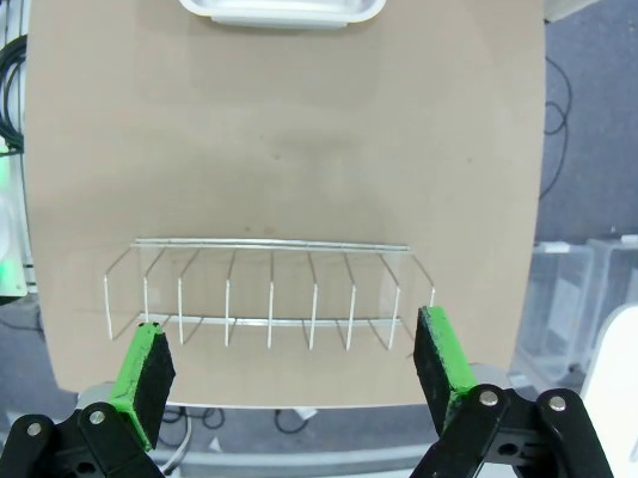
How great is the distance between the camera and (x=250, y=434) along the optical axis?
1583mm

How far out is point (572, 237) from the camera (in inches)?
57.84

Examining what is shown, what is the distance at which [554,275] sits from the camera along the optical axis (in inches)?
56.42

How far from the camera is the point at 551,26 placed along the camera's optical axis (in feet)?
4.167

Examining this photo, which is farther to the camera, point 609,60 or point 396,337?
point 609,60

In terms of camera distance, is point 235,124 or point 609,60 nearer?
point 235,124

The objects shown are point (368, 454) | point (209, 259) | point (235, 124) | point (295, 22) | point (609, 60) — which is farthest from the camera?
point (368, 454)

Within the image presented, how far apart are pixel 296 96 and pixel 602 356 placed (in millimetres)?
569

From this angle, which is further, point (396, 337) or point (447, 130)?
point (396, 337)

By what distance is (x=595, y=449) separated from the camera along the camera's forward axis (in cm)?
7.2

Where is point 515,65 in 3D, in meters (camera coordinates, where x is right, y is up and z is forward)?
(0.225, 0.195, 0.431)

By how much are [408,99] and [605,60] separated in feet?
4.750

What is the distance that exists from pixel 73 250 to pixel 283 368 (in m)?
0.280

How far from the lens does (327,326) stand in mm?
484

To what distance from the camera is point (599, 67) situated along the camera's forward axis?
1.319 metres

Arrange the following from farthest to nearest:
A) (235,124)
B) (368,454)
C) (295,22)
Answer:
(368,454)
(235,124)
(295,22)

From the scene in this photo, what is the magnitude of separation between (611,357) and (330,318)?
1.487 ft

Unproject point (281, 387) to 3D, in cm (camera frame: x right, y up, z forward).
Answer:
(-4.4, -17.8, 49.9)

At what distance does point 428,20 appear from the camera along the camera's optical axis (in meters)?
0.414

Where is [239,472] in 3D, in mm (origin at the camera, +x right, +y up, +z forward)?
(-314, -951, 1569)

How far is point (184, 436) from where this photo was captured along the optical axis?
155.8cm

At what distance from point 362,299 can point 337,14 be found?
0.982ft

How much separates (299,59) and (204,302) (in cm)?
28.0
